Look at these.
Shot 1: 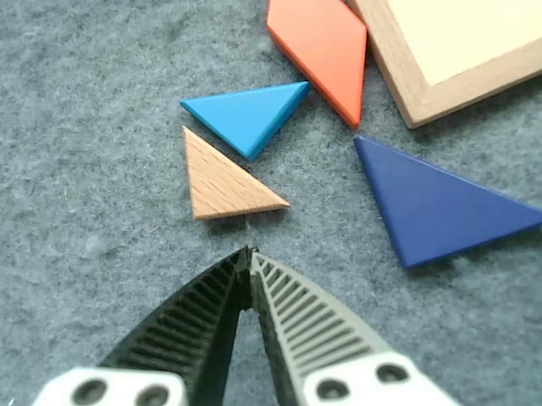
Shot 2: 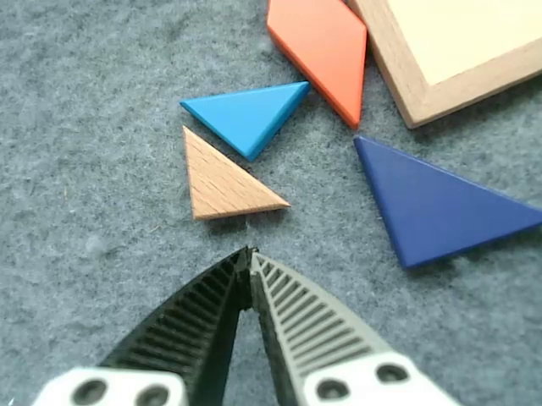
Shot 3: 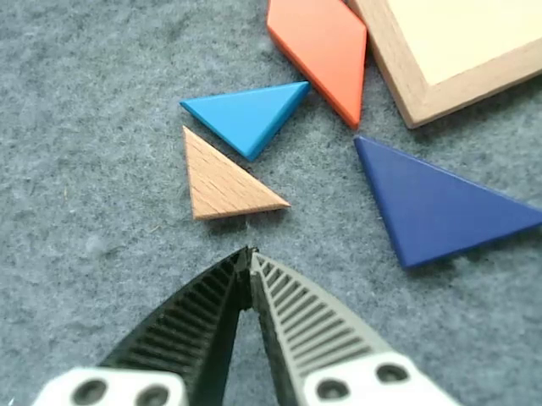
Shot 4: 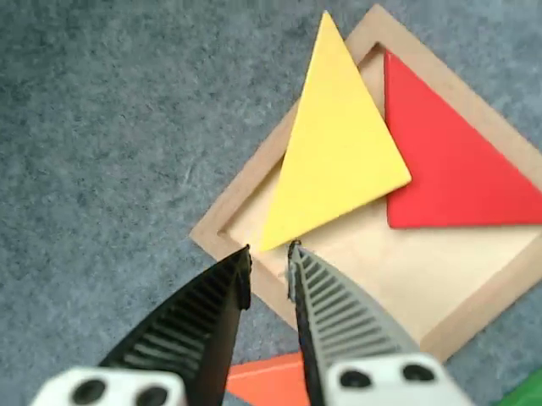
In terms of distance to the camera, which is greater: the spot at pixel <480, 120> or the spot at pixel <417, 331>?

the spot at pixel <417, 331>

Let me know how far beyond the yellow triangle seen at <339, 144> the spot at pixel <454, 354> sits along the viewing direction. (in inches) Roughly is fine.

1 inch

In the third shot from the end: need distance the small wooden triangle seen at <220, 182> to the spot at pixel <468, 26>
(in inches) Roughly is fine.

4 inches

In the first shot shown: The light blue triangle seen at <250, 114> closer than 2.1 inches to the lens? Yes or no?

no

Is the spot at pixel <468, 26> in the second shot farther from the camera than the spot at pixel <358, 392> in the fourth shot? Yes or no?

yes

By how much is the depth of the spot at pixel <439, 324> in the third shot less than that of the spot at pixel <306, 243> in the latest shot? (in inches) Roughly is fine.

2 inches

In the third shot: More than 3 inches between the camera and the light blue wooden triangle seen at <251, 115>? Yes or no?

yes

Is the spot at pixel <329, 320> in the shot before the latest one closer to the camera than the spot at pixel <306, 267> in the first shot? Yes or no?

yes

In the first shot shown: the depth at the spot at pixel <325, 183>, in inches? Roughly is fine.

5 inches

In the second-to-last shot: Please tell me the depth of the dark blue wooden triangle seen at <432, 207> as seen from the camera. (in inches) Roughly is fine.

5 inches

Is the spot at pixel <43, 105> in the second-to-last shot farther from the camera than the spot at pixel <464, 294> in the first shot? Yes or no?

yes

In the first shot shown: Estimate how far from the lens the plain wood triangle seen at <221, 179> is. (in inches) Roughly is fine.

5 inches

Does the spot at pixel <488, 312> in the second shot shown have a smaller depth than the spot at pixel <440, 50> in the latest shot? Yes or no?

yes

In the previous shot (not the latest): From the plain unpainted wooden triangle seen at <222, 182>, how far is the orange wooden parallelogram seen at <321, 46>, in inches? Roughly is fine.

2 inches

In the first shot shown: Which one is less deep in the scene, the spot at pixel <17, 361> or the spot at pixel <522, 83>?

the spot at pixel <522, 83>

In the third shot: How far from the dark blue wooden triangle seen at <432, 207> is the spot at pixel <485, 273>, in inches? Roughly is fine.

1 inch

